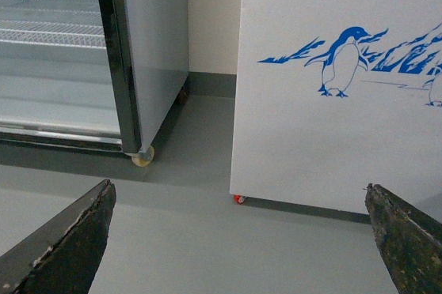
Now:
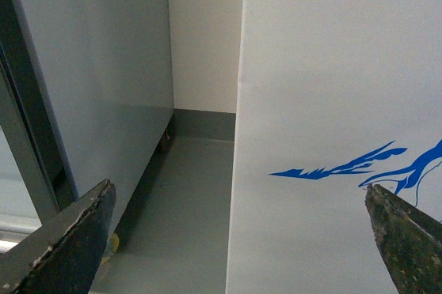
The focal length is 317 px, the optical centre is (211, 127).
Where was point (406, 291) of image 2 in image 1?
on the gripper
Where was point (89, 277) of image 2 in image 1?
on the gripper
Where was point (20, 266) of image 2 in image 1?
on the gripper
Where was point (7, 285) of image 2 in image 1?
on the gripper
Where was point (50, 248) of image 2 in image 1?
on the gripper
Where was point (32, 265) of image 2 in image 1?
on the gripper
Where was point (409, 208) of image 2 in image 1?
on the gripper
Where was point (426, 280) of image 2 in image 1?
on the gripper
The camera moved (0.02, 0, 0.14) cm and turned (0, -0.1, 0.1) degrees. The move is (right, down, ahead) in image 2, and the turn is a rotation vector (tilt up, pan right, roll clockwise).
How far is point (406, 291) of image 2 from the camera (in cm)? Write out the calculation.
In image 1: it moves with the camera, so can't triangulate
Estimated depth: about 8.2 cm
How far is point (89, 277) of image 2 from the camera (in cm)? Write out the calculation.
In image 1: it moves with the camera, so can't triangulate
Estimated depth: about 8.5 cm
